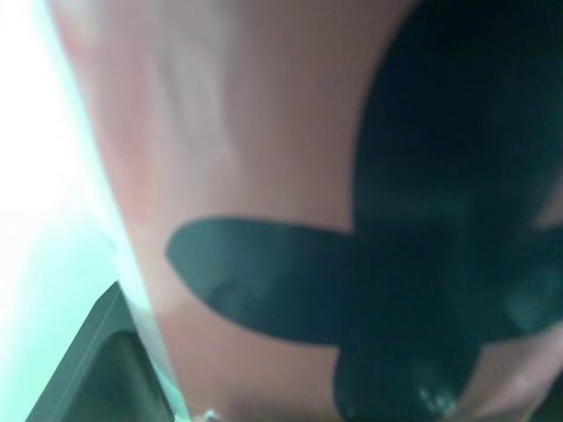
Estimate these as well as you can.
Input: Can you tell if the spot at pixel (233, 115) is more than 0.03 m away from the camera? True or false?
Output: true
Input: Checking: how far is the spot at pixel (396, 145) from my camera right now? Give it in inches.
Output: 2.8 in
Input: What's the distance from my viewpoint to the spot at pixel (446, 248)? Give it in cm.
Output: 7.2 cm
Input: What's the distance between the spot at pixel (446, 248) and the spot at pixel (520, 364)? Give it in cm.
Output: 6.1 cm
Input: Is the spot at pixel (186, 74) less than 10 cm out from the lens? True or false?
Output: true
